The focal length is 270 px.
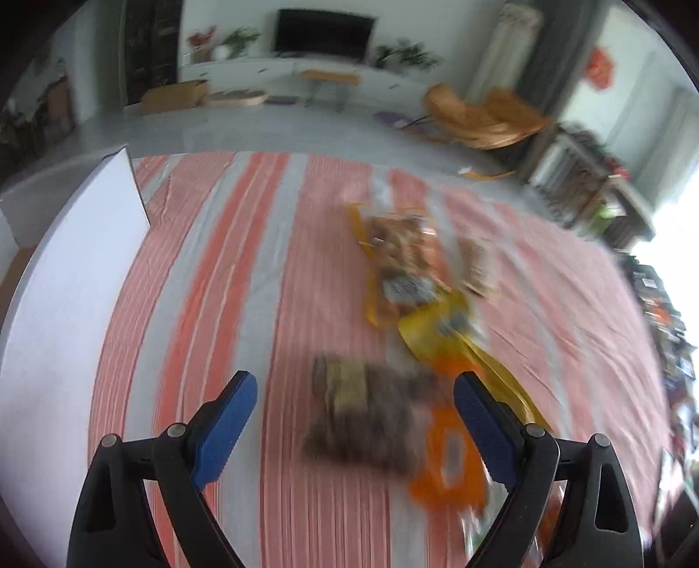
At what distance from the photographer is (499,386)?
18.0 cm

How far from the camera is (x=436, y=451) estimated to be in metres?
0.14

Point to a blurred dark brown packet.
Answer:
(362, 414)

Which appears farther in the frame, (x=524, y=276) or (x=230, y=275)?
(x=524, y=276)

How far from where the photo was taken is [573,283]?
0.32 m

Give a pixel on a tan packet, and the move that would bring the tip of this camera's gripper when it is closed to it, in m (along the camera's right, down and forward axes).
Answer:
(402, 258), offset (0.041, -0.069, 0.091)

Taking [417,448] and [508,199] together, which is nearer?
[417,448]

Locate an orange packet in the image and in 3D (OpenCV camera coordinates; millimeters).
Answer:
[450,458], at (61, 101, 141)

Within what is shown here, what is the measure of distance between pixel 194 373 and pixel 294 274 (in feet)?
0.37

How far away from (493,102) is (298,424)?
2335 millimetres

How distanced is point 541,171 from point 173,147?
2719 millimetres

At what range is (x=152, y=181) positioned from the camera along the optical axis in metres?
0.25

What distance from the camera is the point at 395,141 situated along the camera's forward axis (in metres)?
1.63

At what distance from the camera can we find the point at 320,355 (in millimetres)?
186

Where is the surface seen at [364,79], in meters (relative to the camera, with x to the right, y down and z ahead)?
(0.089, -1.865, 1.714)

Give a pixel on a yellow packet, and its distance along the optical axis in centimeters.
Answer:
[450, 331], 19.6 centimeters

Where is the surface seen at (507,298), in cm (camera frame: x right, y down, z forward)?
(16.8, -0.1, 25.9)

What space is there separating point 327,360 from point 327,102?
2.44 metres

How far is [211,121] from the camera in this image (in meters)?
1.45

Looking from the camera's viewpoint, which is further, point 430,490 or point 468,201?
point 468,201

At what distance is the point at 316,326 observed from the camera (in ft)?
0.65

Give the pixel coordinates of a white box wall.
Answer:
[65, 306]
